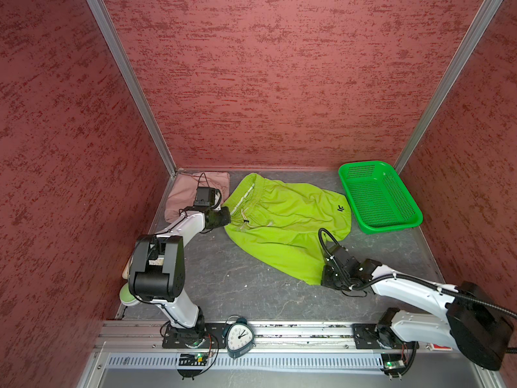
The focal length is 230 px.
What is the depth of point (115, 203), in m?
0.830
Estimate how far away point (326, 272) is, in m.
0.781
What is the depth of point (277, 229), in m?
0.969
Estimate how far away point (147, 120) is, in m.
1.012
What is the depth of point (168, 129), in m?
1.081
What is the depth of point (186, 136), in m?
1.111
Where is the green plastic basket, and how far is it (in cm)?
(379, 201), 110.7 cm
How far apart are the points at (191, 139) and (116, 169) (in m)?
0.377
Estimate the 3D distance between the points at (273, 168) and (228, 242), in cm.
49.6
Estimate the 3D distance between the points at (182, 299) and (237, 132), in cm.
74.5
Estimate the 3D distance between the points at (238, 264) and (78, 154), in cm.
62.5
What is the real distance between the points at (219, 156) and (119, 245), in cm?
59.0
